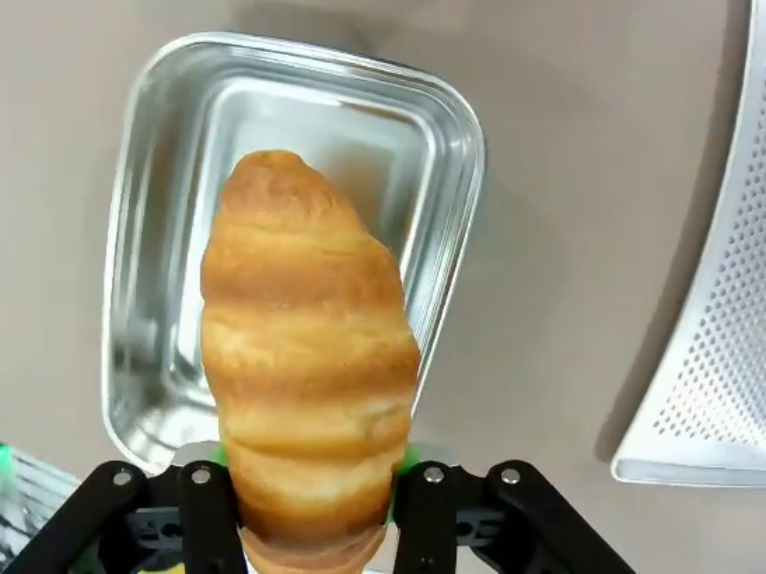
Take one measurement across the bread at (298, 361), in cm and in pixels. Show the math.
Physical size ≈ 4.7 cm
Edge pixels: (202, 361), (419, 361)
Size in the image = 419 - 202 = 217 px
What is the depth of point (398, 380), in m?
0.104
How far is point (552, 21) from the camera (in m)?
0.192
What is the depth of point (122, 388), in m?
0.210
